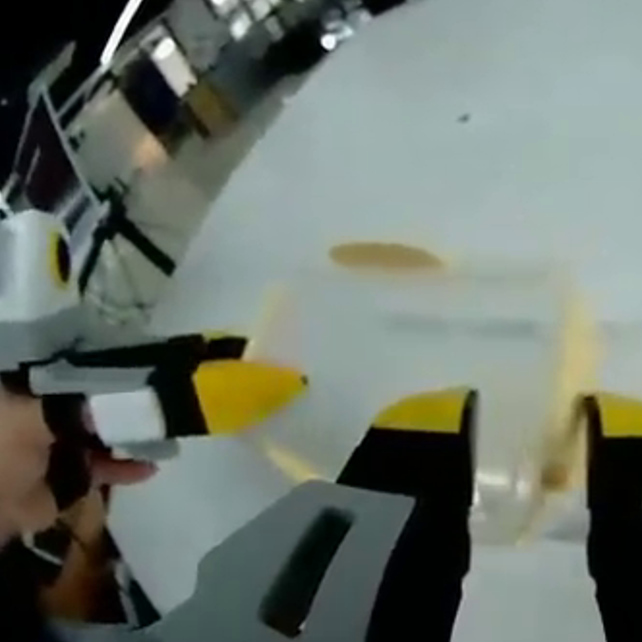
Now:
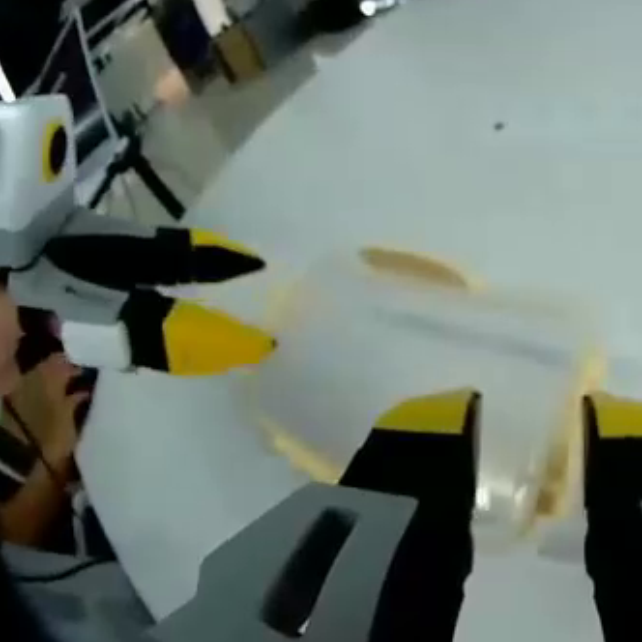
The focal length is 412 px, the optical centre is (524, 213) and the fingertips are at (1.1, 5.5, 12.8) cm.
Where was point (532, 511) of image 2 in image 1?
[539, 489]
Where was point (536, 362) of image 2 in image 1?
[527, 339]
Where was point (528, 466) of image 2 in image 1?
[528, 446]
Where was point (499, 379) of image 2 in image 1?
[493, 365]
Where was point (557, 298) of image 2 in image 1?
[540, 270]
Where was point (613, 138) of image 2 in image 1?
[578, 107]
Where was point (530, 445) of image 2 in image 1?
[528, 426]
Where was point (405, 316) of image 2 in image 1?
[389, 311]
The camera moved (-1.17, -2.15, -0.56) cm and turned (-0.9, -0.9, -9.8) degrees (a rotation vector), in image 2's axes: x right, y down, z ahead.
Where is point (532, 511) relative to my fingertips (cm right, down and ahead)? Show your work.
Same point in image 1: (539, 489)
Lens distortion: too large to triangulate
Depth ≈ 16.4 cm
Right of the camera ≈ 0.4 cm
Down from the camera ≈ 14.7 cm
From the fingertips = (right, down, depth) - fingertips = (0.4, 14.7, 16.4) - (1.1, 5.5, 12.8) = (-0.7, 9.2, 3.6) cm
Between the fingers? no
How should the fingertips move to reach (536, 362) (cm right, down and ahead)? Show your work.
Same point in image 1: (527, 339)
Lens distortion: too large to triangulate
Depth ≈ 22.2 cm
Right of the camera ≈ 0.7 cm
Down from the camera ≈ 8.4 cm
From the fingertips = (right, down, depth) - fingertips = (0.7, 8.4, 22.2) - (1.1, 5.5, 12.8) = (-0.4, 2.9, 9.4) cm
Between the fingers? no
